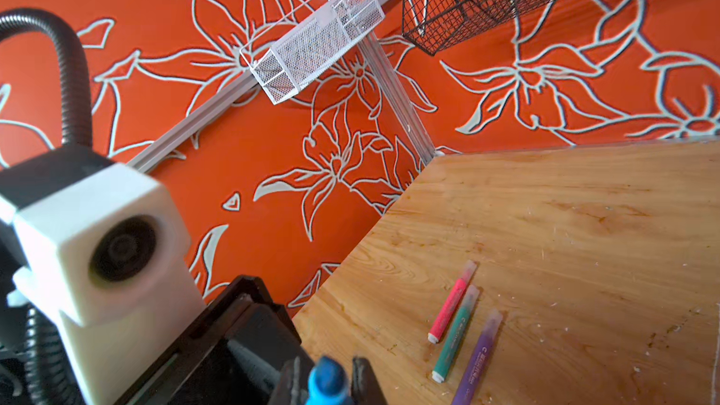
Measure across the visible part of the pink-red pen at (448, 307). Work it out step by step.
True size ≈ 13.7 cm
Endpoints: (432, 342), (472, 261)
Apparent size = √((472 − 432)² + (342 − 261)²) = 90 px
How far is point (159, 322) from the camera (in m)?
0.123
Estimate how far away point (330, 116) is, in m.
0.772
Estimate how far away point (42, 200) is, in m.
0.081
